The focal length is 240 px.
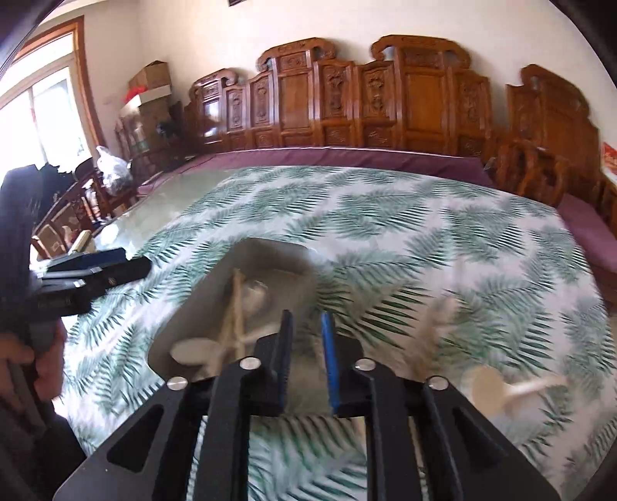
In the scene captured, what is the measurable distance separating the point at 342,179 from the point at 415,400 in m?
0.53

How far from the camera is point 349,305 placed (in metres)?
0.27

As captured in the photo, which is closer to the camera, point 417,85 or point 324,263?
point 324,263

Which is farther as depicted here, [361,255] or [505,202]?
[505,202]

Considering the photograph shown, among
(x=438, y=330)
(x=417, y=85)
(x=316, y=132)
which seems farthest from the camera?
(x=316, y=132)

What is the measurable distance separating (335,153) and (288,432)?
110.5cm

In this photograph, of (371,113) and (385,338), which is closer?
(385,338)

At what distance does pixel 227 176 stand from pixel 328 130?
0.73 m

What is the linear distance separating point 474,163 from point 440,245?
2.734 ft

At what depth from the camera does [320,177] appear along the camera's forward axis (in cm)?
56.1

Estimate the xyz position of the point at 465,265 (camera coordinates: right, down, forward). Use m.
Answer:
(0.226, 0.007, 0.286)

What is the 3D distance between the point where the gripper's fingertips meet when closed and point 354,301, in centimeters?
15.7

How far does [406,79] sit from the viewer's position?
2.728 feet

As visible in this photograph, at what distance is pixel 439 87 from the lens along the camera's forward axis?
2.541 feet

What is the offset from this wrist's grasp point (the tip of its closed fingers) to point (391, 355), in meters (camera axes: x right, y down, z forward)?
(0.084, 0.060, 0.088)

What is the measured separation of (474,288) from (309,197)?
35.8 centimetres

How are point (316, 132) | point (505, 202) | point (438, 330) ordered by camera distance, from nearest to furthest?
point (438, 330) → point (505, 202) → point (316, 132)

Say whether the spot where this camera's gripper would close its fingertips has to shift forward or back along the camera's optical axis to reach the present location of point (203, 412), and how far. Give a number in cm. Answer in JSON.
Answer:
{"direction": "back", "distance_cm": 6.4}

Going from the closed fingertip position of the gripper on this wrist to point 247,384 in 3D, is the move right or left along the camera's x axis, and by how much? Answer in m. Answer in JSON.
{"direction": "left", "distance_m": 0.022}

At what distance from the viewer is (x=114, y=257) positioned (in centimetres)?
19.9

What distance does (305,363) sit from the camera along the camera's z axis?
0.23m

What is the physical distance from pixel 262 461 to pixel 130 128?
2159 millimetres

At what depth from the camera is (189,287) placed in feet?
1.10

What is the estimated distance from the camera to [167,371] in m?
0.20

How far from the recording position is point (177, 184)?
2.514 feet

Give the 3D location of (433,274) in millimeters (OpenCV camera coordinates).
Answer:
(168, 20, 285)

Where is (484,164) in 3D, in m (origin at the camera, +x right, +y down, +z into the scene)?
(0.814, -0.440, 0.799)
